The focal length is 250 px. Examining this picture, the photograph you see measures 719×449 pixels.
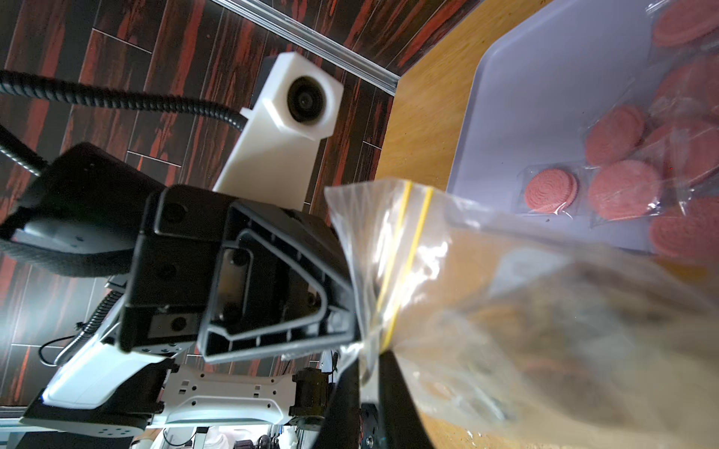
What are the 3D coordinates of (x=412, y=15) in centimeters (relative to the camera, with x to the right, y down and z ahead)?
(11.0, -43.9, 57.0)

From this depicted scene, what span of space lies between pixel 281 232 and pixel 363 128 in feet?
2.554

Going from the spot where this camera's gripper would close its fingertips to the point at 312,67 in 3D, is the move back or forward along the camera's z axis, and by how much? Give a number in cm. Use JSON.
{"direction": "forward", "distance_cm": 3.0}

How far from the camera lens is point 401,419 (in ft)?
0.209

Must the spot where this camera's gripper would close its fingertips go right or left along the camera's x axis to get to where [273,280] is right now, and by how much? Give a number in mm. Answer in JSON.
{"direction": "left", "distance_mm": 42}

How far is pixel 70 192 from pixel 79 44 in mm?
773

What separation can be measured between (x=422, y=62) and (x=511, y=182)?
0.473 metres

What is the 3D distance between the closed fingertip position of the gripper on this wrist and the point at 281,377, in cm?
43.3

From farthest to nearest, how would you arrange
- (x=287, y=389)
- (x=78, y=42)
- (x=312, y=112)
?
(x=78, y=42) > (x=287, y=389) > (x=312, y=112)

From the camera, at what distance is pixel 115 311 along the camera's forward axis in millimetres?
208

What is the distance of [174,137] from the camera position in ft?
2.137

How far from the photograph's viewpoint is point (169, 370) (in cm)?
36.0

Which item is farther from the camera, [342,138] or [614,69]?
[342,138]

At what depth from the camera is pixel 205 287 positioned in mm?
111

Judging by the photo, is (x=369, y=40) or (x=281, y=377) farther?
(x=369, y=40)

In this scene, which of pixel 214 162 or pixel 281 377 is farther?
pixel 214 162

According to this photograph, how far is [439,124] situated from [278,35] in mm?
553

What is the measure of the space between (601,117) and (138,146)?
2.890 feet

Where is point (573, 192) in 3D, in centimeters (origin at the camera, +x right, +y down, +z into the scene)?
(19.8, -2.7, 23.7)

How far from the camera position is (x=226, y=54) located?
0.678 meters

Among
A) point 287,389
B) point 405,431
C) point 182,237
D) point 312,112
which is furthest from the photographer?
point 287,389

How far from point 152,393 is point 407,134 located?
639 millimetres

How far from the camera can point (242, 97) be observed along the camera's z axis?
699mm

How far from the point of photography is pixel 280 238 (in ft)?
0.358

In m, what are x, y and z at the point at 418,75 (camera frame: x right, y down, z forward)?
(0.140, -0.350, 0.639)

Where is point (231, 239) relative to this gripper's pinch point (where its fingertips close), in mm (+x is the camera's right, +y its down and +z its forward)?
(-59, -44, 16)

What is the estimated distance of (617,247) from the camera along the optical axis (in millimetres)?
199
